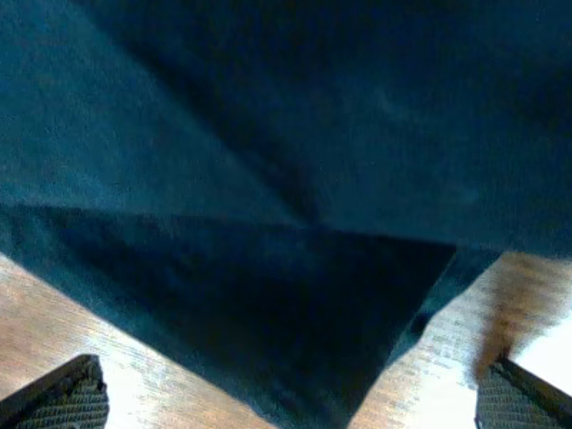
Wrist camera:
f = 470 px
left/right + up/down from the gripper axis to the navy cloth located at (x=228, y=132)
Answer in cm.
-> Left: 1.2 cm, up: 4.8 cm
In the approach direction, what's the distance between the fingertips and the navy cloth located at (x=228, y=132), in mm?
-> 14 mm
